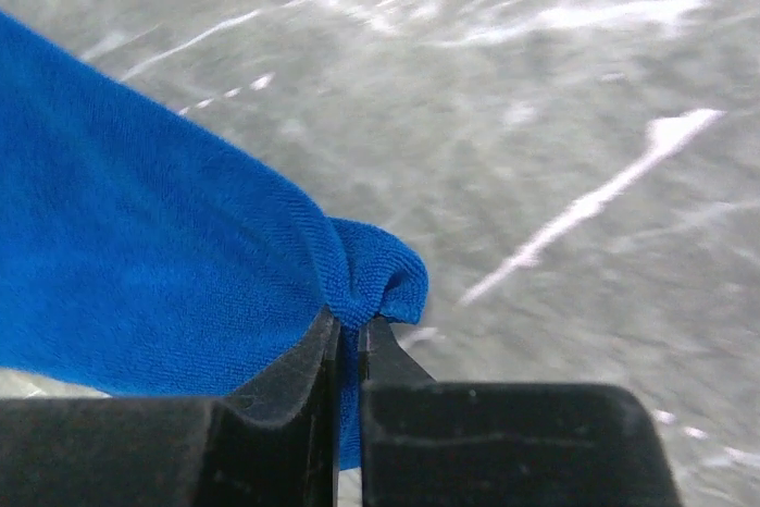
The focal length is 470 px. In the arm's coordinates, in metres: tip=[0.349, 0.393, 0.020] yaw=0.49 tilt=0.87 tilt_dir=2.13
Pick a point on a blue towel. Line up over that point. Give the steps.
Blue towel: at (127, 266)
Spot straight below the gripper: (360, 314)
Gap right in the image ≈ -0.082 m
Gap up in the image ≈ 0.016 m
Image right, in the arm's axes = (cos(yaw), sin(yaw)) = (cos(0.49), sin(0.49)) = (0.882, 0.471)
Image up, in the arm's axes = (-sin(yaw), cos(yaw)) = (-0.471, 0.882)
Move = gap right * image right + gap up * image up = -0.082 * (0.882, 0.471) + 0.016 * (-0.471, 0.882) = (-0.080, -0.025) m
Target = tip + move = (0.349, 0.393) + (-0.080, -0.025) = (0.269, 0.368) m
Length of the move = sqrt((-0.080)^2 + (-0.025)^2) = 0.084 m
Already lined up (within 0.02 m)? 0.084 >= 0.02, so no
